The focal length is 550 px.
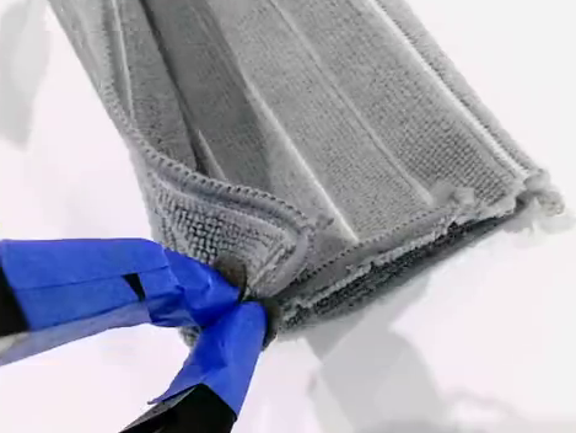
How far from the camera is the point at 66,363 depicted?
27.1 cm

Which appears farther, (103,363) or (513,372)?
(103,363)

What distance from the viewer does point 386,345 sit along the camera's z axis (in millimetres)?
180

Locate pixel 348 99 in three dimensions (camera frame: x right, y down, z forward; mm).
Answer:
(19, -38, 181)

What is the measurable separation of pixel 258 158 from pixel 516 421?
0.117 m

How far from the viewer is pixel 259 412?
0.209 m

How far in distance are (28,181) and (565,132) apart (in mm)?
250

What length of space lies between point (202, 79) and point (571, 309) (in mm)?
145

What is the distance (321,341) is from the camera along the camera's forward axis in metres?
0.194

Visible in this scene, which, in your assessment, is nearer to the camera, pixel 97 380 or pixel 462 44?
pixel 462 44

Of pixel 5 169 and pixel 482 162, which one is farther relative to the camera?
pixel 5 169

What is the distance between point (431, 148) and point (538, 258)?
0.044 metres

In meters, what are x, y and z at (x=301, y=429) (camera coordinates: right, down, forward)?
(0.005, 0.078, 0.199)

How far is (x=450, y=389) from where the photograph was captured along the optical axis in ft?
0.552

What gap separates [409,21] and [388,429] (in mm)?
130

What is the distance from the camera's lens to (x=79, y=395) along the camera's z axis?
26.4cm

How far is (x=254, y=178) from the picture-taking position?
195 mm

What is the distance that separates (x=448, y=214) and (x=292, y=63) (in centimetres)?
7.6

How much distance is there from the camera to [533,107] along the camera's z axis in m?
0.156

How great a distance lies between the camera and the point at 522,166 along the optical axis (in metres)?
0.155

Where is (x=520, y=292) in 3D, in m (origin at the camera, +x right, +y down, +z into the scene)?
(0.067, 0.022, 0.157)
